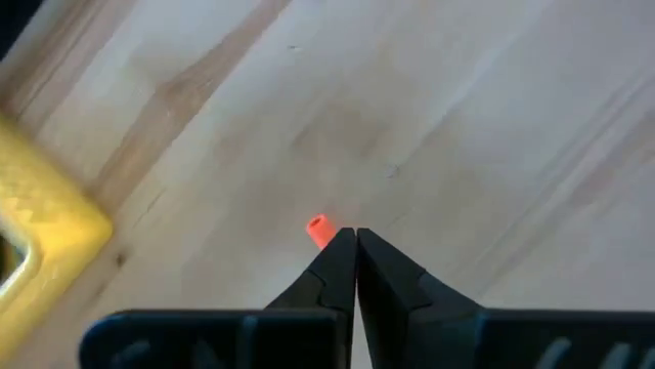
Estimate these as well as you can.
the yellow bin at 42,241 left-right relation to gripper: left
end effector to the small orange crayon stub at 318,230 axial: 4.1 centimetres
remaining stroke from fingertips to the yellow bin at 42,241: 3.0 centimetres
